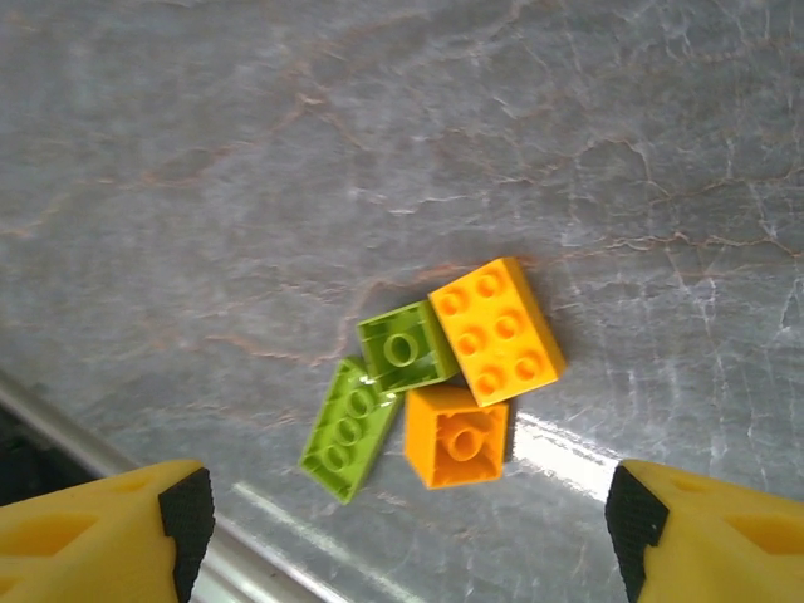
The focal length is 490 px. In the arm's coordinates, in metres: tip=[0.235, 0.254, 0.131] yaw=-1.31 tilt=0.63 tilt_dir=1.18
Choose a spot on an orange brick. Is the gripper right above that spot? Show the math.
Orange brick: pixel (506, 351)
Spot straight below the gripper: (540, 377)
Error right in the image ≈ -0.013 m
Error up in the image ≈ 0.009 m
Image right, in the arm's axes = (cos(yaw), sin(yaw)) = (cos(-1.31), sin(-1.31)) = (0.258, -0.966)
Image up, in the arm's axes = (-sin(yaw), cos(yaw)) = (0.966, 0.258)
Move = error right · image right + error up · image up = -0.013 · (0.258, -0.966) + 0.009 · (0.966, 0.258) = (0.005, 0.015) m
Target = tip + move = (0.235, 0.254) + (0.005, 0.015) = (0.240, 0.269) m
Distance to move = √(0.005² + 0.015²) = 0.016 m
Lined up (within 0.02 m)? 0.016 < 0.02, so yes
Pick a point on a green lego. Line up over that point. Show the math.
Green lego: pixel (356, 417)
Spot straight below the gripper: (540, 377)
Error right in the image ≈ -0.087 m
Error up in the image ≈ -0.032 m
Image right, in the arm's axes = (cos(yaw), sin(yaw)) = (cos(-1.31), sin(-1.31)) = (0.258, -0.966)
Image up, in the arm's axes = (-sin(yaw), cos(yaw)) = (0.966, 0.258)
Move = error right · image right + error up · image up = -0.087 · (0.258, -0.966) + (-0.032) · (0.966, 0.258) = (-0.053, 0.076) m
Target = tip + move = (0.235, 0.254) + (-0.053, 0.076) = (0.182, 0.330) m
Distance to move = √((-0.053)² + 0.076²) = 0.093 m
Lined up before moving (within 0.02 m)? 0.093 ≥ 0.02, so no
